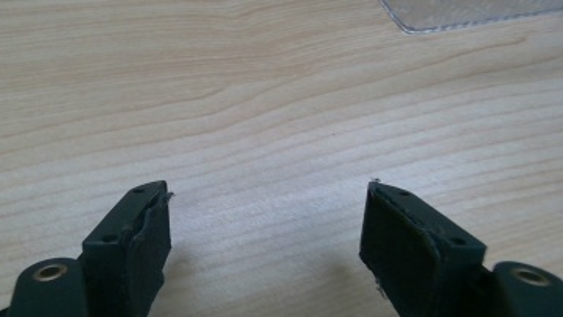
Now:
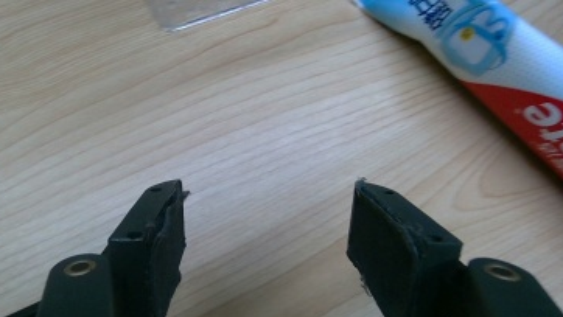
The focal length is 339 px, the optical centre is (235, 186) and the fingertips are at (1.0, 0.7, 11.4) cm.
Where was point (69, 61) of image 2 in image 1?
[310, 45]
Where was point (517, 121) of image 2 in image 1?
out of view
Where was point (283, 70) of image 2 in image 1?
[542, 90]
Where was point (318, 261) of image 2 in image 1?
out of view
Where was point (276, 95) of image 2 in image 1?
[538, 114]
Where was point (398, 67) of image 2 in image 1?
out of view
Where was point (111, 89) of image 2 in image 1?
[356, 78]
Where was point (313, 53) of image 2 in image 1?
out of view
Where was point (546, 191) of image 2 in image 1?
out of view
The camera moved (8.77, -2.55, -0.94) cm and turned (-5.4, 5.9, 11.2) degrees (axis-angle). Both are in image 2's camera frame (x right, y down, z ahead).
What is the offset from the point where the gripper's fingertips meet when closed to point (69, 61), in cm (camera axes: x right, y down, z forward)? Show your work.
In image 1: (310, 45)
Lens distortion: small
Without the rotation = (310, 45) rotated by (5.4, -5.9, -11.2) degrees = (244, -1)
Shift in x = 244 − 69 = 175 px
Pixels from centre = 244 − 235 = 9 px
Depth = (focal length × move right − pixels from centre × move ahead) / shift = (339 × 8.77 − 9 × (-0.94)) / 175 = (2973.03 − (-8.46)) / 175 = 2981.49 / 175 = 17.0 cm
Right of the camera ≈ -8.4 cm
Down from the camera ≈ -6.4 cm
From the fingertips = (right, down, depth) − fingertips = (-8.4, -6.4, 17.0) − (1.0, 0.7, 11.4) = (-9.4, -7.1, 5.6) cm
Would the fingertips close on that exact spot? no
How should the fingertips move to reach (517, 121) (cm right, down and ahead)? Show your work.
In image 1: out of view, so can't triangulate
Depth by eye ≈ 14.3 cm
Right of the camera = (x − centre x) × depth / focal length = (517 − 235) × 14.3 / 339 = 11.9 cm
Down from the camera = (y − centre y) × depth / focal length = (121 − 186) × 14.3 / 339 = -2.7 cm
From the fingertips = (right, down, depth) − fingertips = (11.9, -2.7, 14.3) − (1.0, 0.7, 11.4) = (10.9, -3.4, 2.9) cm
Would the fingertips close on that exact spot? no
